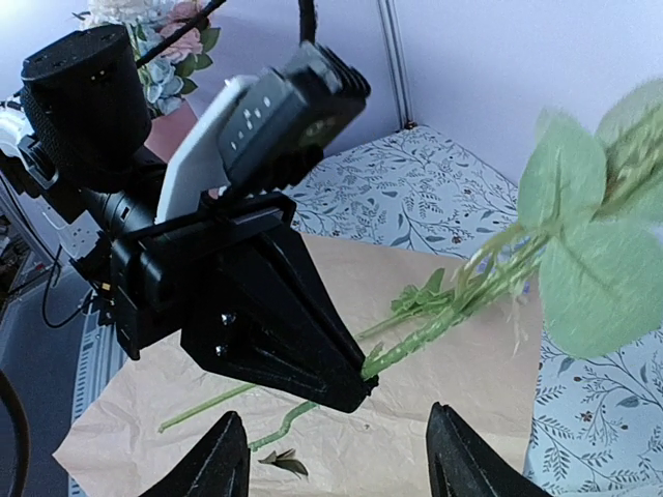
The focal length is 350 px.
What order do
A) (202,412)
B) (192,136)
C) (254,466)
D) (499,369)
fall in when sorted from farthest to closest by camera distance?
(202,412) → (499,369) → (254,466) → (192,136)

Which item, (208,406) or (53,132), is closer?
(53,132)

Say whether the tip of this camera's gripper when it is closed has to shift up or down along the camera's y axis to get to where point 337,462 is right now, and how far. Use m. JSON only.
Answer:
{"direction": "down", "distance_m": 0.174}

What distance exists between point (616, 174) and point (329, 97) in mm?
83

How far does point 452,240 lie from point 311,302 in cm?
42.8

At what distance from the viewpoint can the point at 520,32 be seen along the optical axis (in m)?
0.405

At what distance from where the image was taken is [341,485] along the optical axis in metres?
0.300

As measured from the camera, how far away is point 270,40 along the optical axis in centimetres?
67.6

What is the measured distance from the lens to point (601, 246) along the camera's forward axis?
0.205ft

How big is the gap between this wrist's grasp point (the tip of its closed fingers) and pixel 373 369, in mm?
43

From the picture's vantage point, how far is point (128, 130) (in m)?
0.143

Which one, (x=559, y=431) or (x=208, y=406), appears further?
(x=208, y=406)

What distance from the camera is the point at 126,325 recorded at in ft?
0.420

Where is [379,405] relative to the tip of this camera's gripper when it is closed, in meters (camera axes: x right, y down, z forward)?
(0.050, 0.124, 0.270)

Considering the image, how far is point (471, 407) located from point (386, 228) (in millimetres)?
327

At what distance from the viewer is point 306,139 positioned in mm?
114

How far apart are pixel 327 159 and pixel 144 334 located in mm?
714

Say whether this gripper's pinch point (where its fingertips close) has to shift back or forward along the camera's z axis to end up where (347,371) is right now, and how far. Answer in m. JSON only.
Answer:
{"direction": "forward", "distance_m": 0.038}

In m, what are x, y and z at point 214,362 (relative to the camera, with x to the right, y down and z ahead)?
(-0.053, 0.052, 0.147)

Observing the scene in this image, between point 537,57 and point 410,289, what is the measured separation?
0.389m

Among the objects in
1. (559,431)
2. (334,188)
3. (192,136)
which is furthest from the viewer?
(334,188)

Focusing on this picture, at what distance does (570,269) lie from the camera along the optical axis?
0.237 feet

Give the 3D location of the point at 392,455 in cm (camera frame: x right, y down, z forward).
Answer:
(6.1, 21.6, 31.8)

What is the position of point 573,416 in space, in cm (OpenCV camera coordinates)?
(25.9, 18.4, 28.9)

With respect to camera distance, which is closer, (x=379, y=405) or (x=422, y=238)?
(x=379, y=405)

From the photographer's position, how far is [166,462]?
0.353 meters

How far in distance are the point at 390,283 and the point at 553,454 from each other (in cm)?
31.1
